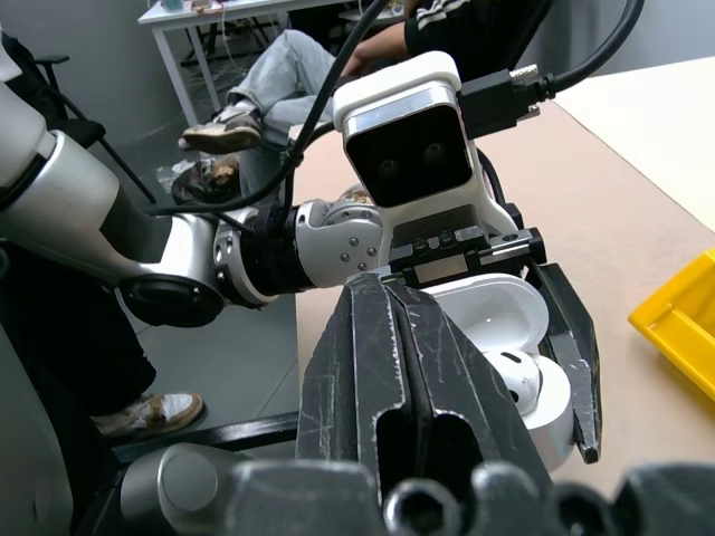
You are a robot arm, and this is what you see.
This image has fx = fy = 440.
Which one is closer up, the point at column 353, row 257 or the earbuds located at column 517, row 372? The earbuds located at column 517, row 372.
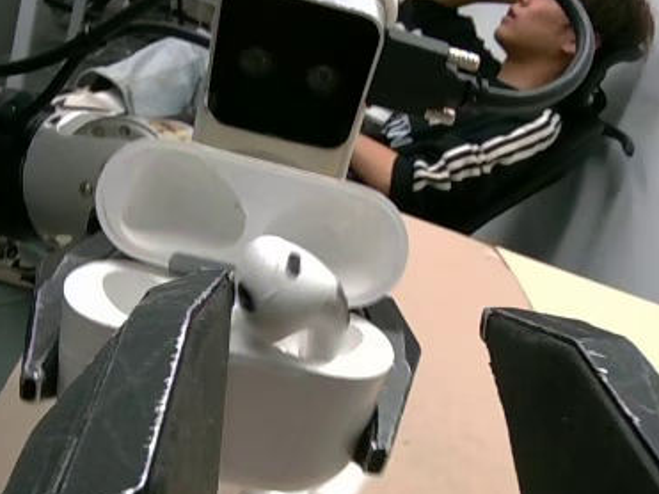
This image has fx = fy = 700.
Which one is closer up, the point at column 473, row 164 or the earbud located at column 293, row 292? The earbud located at column 293, row 292.
